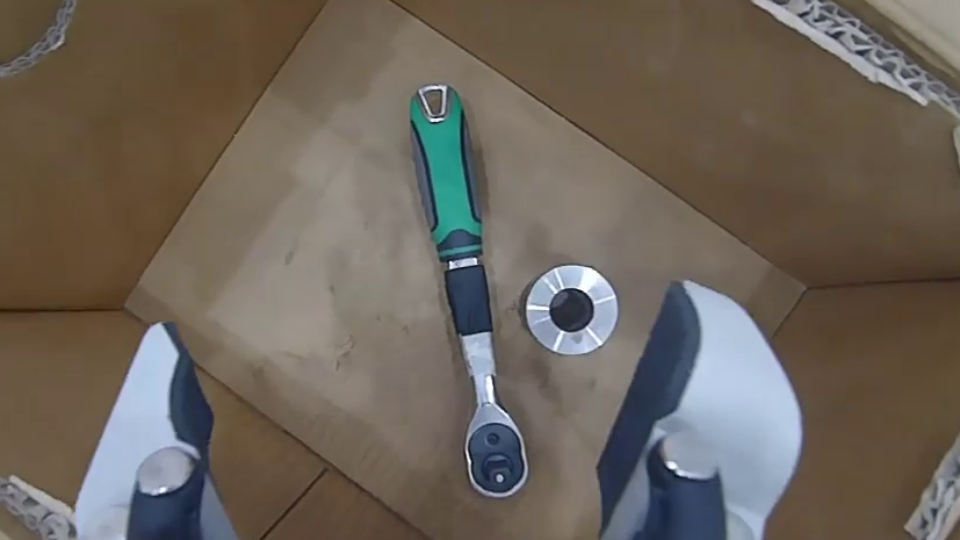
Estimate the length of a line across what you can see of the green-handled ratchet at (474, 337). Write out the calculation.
Real size ≈ 20.3 cm
Opposite edges: (431, 85), (502, 495)
Apparent size = √((502 - 431)² + (495 - 85)²) = 416 px
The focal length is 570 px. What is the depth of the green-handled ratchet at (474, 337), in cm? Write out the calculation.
Depth = focal length · real size / apparent size = 570 · 20.3 / 416 = 27.8 cm
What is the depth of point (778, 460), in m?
0.083
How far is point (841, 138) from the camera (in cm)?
16.6
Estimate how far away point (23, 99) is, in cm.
18.2
